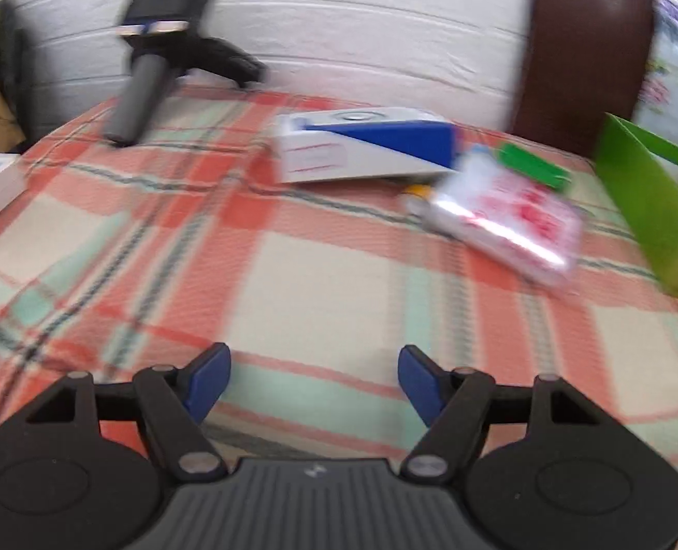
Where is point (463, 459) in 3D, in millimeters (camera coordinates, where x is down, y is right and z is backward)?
(35, 24, -64)

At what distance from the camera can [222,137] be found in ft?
0.974

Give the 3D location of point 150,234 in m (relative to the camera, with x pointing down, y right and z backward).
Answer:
(-0.023, -0.110, -0.207)

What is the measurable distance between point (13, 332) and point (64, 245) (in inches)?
2.83

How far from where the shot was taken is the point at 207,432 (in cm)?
12.9

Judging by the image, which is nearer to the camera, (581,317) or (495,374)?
(495,374)

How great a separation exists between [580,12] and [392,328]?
41.4 centimetres

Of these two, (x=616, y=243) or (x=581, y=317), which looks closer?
(x=581, y=317)

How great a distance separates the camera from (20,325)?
144 millimetres

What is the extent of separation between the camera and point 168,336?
0.157 m

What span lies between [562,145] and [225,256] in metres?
0.419

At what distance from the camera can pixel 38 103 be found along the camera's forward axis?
0.447m

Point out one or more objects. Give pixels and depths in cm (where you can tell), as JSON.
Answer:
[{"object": "open green box", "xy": [654, 218]}, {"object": "small green box", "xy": [535, 166], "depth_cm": 23.4}]

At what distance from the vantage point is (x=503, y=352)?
0.571ft

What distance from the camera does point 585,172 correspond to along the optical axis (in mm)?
352

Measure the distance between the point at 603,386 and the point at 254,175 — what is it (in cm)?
25.0

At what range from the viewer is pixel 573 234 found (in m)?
0.201

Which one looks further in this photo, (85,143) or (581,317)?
(85,143)
